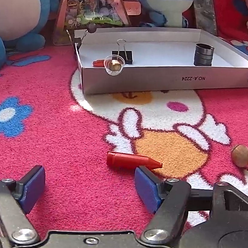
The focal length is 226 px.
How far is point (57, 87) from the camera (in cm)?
29.4
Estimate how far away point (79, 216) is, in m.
0.142
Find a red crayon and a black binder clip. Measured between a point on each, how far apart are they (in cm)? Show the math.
Red crayon: at (130, 160), depth ≈ 17.1 cm
Black binder clip: at (124, 55), depth ≈ 35.4 cm
Offset in the image plane ≈ 13.4 cm
Depth offset = 35.4 − 17.1 = 18.3 cm
Distance = √(offset in the image plane² + depth offset²) = √(13.4² + 18.3²) = 22.7 cm
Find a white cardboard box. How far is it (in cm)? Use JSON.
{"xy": [171, 79], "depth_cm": 27.2}
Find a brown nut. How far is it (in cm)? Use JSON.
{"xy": [240, 155], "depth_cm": 16.3}
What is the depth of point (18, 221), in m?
0.066
